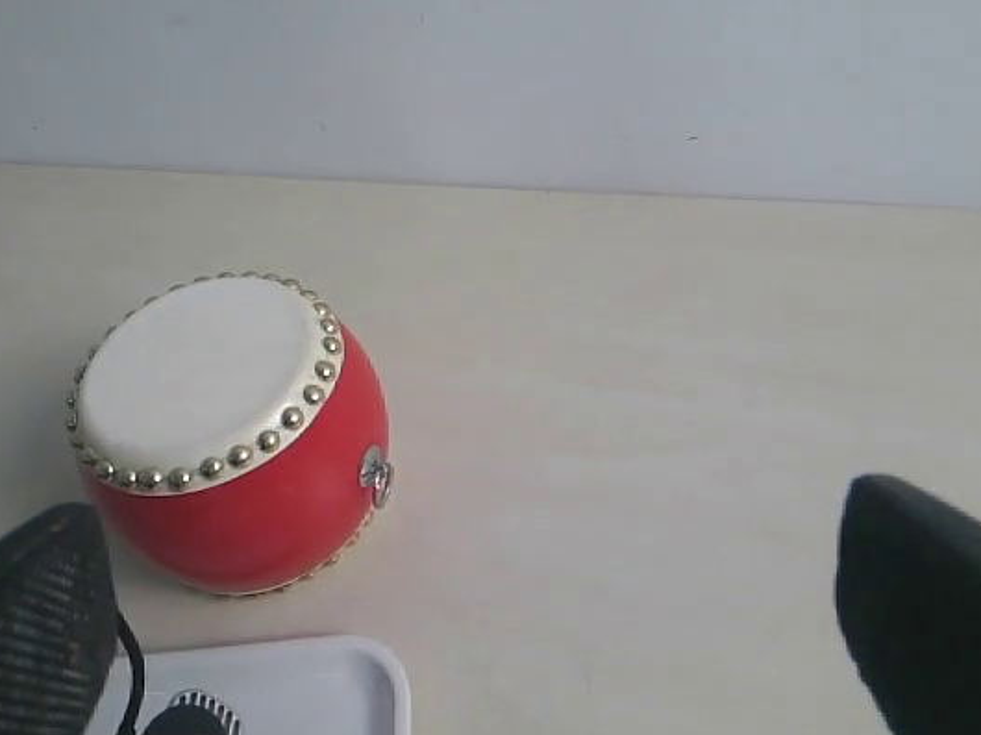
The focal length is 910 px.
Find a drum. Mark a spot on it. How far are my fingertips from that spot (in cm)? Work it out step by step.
Where the fingertips would meet: at (470, 557), depth ≈ 12.0 cm
Drum: at (228, 411), depth ≈ 37.7 cm
Forward = object depth - fingertip depth = 37.7 - 12.0 = 25.7 cm
Right of the fingertips ≈ -9.6 cm
Down from the fingertips ≈ 1.2 cm
Distance = √(forward² + right² + down²) = √(25.7² + (-9.6)² + 1.2²) = 27.5 cm
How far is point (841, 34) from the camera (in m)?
0.491
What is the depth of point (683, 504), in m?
0.432
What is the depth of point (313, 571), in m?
0.429
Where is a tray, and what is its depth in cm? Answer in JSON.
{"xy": [322, 704], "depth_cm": 39.1}
